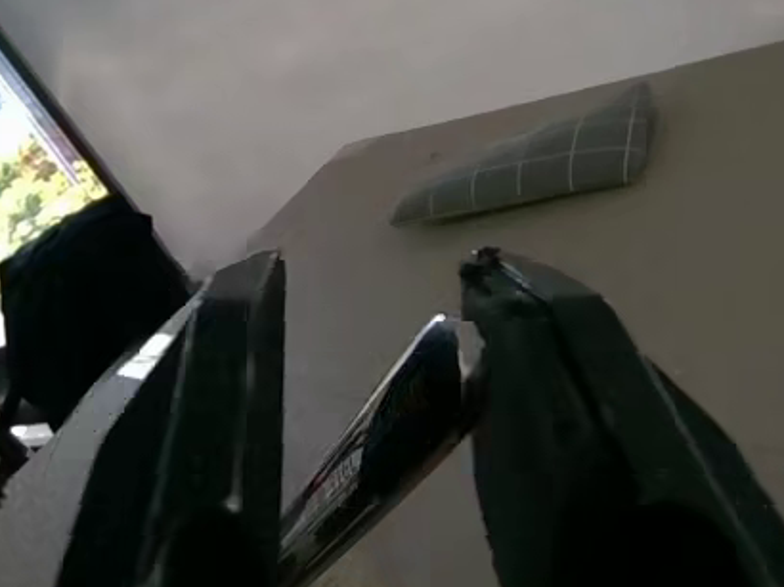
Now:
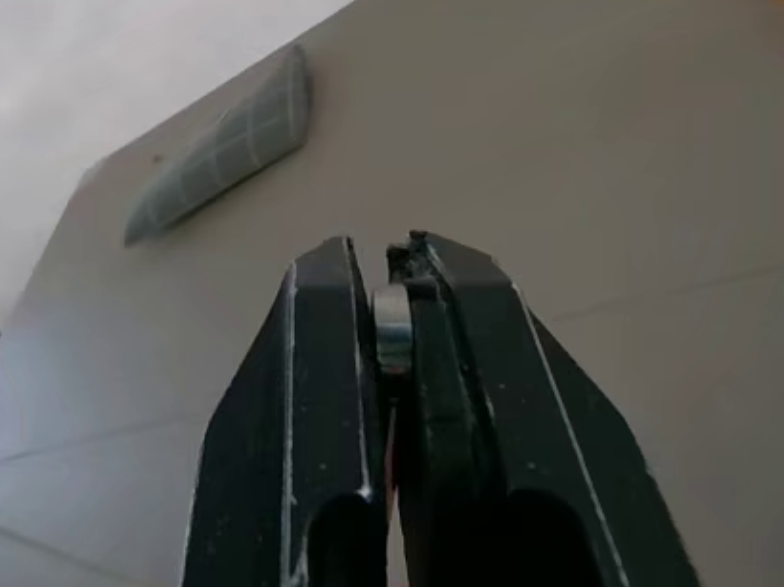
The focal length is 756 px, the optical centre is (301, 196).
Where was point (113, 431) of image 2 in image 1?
[339, 397]
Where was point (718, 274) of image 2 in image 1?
out of view
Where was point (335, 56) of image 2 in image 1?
[686, 106]
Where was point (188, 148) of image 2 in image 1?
[490, 150]
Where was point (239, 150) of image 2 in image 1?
[554, 168]
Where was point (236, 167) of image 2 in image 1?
[544, 184]
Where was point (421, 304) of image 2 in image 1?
on the gripper
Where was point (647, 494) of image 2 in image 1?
on the gripper
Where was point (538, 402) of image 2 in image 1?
on the gripper
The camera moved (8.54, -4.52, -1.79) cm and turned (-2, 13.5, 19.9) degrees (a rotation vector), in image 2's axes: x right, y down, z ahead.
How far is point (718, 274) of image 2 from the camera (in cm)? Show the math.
Same point in image 1: out of view, so can't triangulate
Depth: about 29.2 cm
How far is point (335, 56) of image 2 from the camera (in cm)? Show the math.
Same point in image 1: (686, 106)
Lens distortion: small
With the camera's turn undone = (686, 106) rotated by (2, -13.5, -19.9) degrees = (435, 0)
Shift in x = 435 - 335 = 100 px
Pixels from centre = 435 - 301 = 134 px
Depth = (focal length * move right - pixels from centre * move ahead) / shift = (756 * 8.54 - 134 * (-1.79)) / 100 = (6456.24 - (-239.86)) / 100 = 6696.1 / 100 = 67.0 cm
